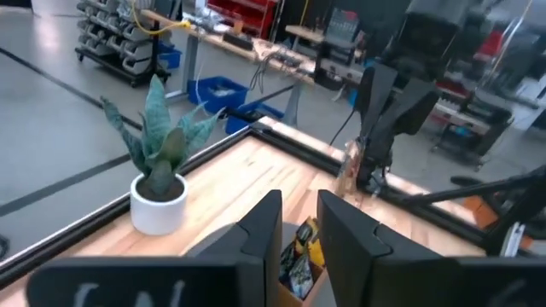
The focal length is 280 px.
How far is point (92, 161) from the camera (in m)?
1.811
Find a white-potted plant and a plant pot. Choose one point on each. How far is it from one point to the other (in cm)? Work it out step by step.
White-potted plant: pixel (167, 143), depth ~ 37.2 cm
Plant pot: pixel (156, 216), depth ~ 45.6 cm
Offset across the image ~ 12.7 cm
Depth offset = 45.6 - 37.2 = 8.4 cm
Distance = sqrt(offset across the image**2 + depth offset**2) = sqrt(12.7**2 + 8.4**2) = 15.2 cm
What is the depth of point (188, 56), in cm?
285.4
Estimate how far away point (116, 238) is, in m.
0.456
